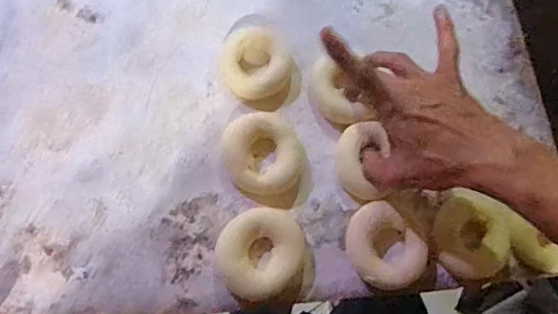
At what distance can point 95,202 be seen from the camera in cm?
38.4

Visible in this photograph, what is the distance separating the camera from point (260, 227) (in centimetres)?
38.7

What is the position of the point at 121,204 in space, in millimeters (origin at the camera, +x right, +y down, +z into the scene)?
(-127, 37, 387)

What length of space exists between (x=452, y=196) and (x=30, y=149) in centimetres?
36.3

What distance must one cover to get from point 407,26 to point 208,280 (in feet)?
1.016

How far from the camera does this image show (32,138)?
38.6 centimetres

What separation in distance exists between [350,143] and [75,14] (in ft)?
0.897

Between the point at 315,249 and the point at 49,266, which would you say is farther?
the point at 315,249

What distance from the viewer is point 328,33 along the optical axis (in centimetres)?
34.1

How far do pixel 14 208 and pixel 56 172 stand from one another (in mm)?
40

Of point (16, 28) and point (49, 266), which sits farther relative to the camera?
point (16, 28)

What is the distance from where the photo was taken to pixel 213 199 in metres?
0.403

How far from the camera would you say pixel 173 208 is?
1.295 ft

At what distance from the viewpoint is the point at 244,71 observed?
43.0cm

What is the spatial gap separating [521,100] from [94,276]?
428mm

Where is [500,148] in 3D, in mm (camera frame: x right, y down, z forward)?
(153, -7, 334)

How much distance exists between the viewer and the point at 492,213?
44.0 cm

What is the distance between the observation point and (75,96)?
1.307 ft

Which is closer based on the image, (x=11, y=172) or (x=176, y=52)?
(x=11, y=172)

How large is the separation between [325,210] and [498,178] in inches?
5.58

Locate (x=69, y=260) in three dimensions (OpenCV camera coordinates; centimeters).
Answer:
(-16.0, 7.8, 37.1)
